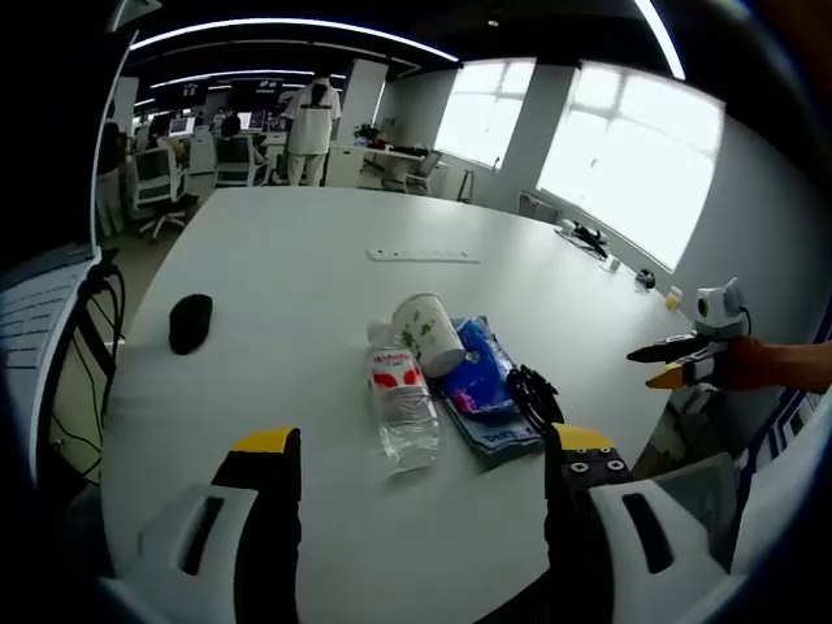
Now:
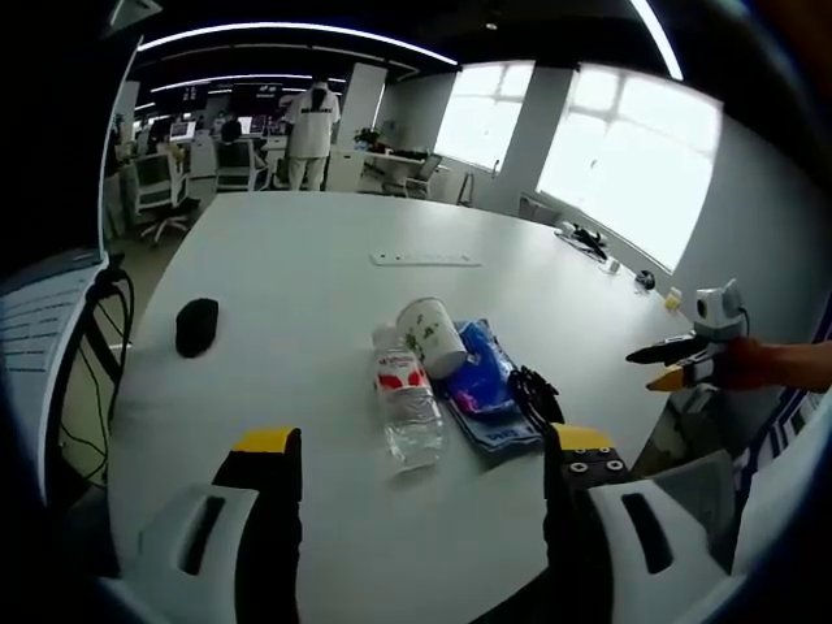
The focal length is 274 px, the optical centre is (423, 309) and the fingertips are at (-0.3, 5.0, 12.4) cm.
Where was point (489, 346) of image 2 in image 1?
[488, 344]
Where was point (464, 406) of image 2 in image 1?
[462, 406]
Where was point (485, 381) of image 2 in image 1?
[483, 380]
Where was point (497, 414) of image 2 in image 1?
[495, 414]
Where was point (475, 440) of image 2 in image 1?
[472, 441]
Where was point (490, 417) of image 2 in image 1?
[488, 418]
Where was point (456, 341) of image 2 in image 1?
[454, 339]
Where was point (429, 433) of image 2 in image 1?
[425, 434]
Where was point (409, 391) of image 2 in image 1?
[404, 390]
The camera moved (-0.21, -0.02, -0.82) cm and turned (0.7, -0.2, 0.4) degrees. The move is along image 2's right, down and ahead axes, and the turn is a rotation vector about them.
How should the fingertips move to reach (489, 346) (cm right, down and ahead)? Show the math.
In image 1: (488, 344)
Lens distortion: small
Without the rotation = (488, 344) rotated by (-0.7, 0.2, -0.4) degrees = (489, 347)
Disparity in y = 347 - 346 = 1 px, too small to triangulate
Depth by eye ≈ 35.4 cm
Right of the camera ≈ 8.8 cm
Down from the camera ≈ 4.9 cm
Offset = (right, down, depth) - fingertips = (8.8, 4.9, 35.4) - (-0.3, 5.0, 12.4) = (9.1, -0.1, 23.0) cm
Between the fingers? no
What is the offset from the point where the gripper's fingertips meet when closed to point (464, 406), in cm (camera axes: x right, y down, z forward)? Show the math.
In image 1: (462, 406)
Lens distortion: small
Without the rotation = (462, 406) rotated by (-0.7, 0.2, -0.4) degrees = (464, 410)
Disparity in y = 410 - 406 = 4 px, too small to triangulate
Depth by eye ≈ 29.4 cm
Right of the camera ≈ 4.7 cm
Down from the camera ≈ 10.9 cm
Offset = (right, down, depth) - fingertips = (4.7, 10.9, 29.4) - (-0.3, 5.0, 12.4) = (5.0, 5.9, 17.0) cm
Between the fingers? no
